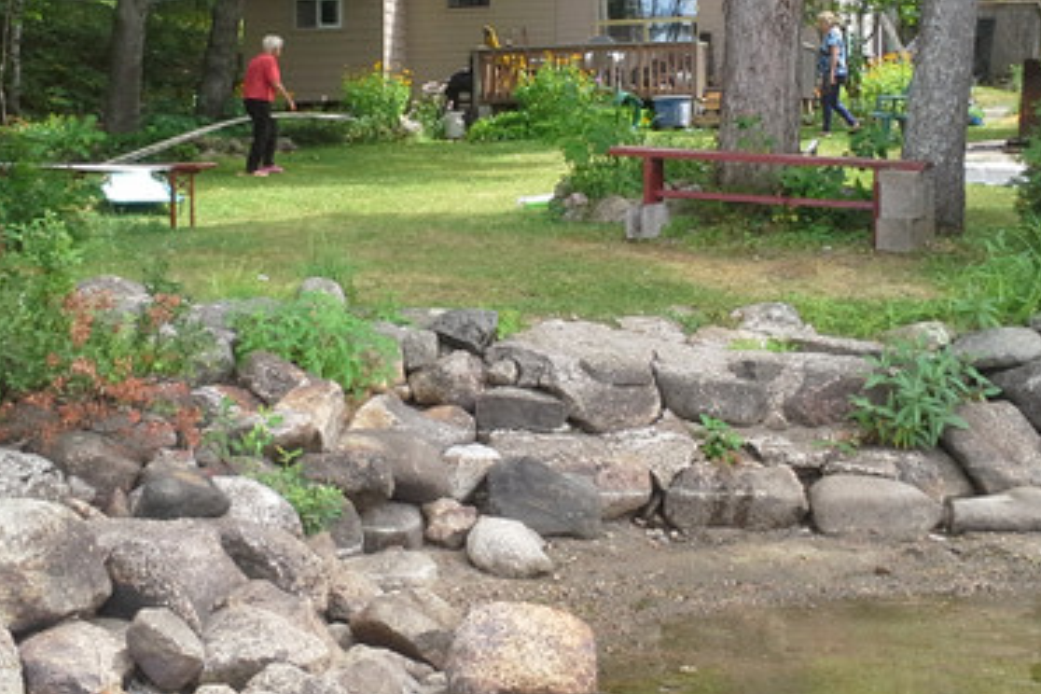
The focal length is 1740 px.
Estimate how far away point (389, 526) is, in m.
6.887
